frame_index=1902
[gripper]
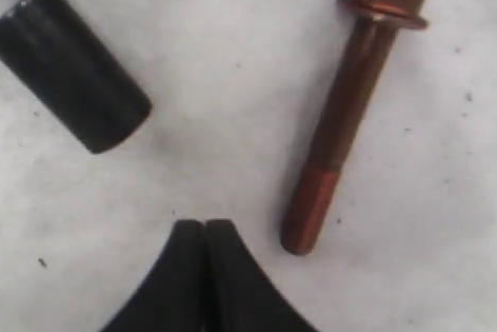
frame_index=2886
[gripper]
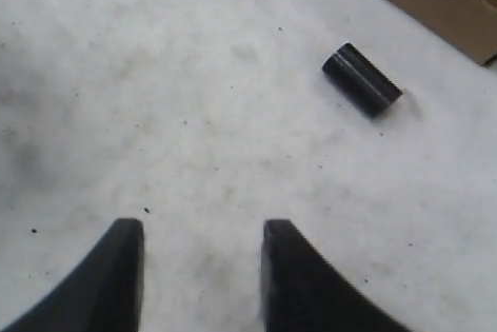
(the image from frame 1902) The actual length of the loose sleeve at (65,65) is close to 1.4 in.
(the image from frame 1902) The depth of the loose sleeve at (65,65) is 4.3 in.
